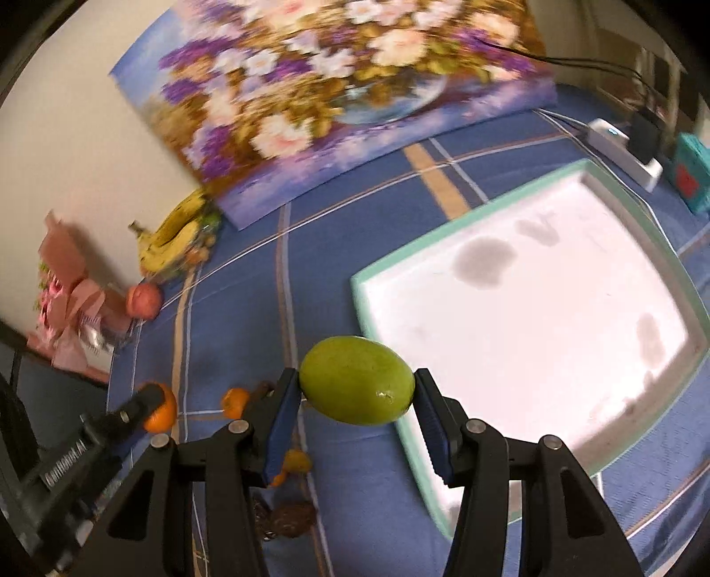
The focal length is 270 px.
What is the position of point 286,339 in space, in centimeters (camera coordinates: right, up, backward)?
(-7.2, -3.7, -28.5)

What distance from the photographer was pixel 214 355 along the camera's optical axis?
32.6 centimetres

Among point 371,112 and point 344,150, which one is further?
point 344,150

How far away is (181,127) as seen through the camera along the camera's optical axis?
273mm

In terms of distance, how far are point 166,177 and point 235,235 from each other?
0.20 meters

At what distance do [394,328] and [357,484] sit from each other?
14.1 cm

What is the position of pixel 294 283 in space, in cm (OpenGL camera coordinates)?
(-6.9, 2.4, -31.1)

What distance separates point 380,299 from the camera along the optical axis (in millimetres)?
253

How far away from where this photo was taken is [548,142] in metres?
0.24

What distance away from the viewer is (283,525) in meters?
0.17

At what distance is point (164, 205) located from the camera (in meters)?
0.42

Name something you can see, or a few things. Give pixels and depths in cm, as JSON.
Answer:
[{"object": "green fruit", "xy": [357, 380], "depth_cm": 9.9}]

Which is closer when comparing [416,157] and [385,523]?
[385,523]

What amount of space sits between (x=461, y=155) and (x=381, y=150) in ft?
0.38

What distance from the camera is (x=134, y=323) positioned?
0.50 metres

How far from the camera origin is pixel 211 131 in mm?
290

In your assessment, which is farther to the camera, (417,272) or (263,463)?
(417,272)

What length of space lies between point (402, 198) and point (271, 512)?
1.165 feet
